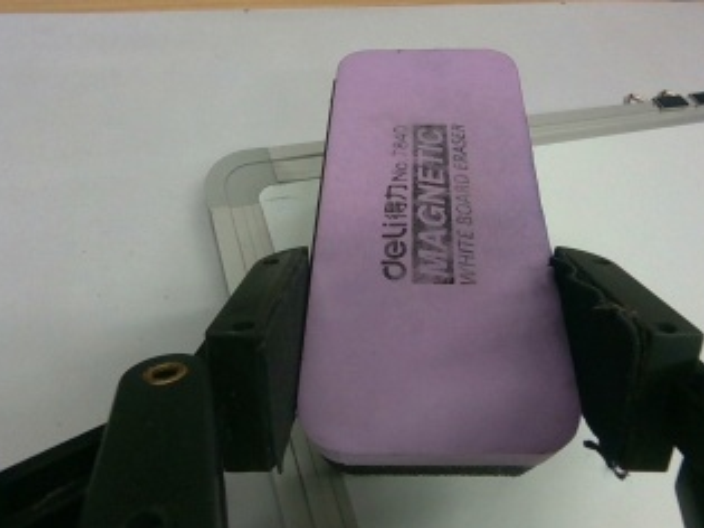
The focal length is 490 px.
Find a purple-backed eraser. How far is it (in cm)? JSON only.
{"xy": [439, 383], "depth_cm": 8.0}
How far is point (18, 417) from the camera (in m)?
0.128
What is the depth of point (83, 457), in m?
0.061
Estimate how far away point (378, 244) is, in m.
0.091
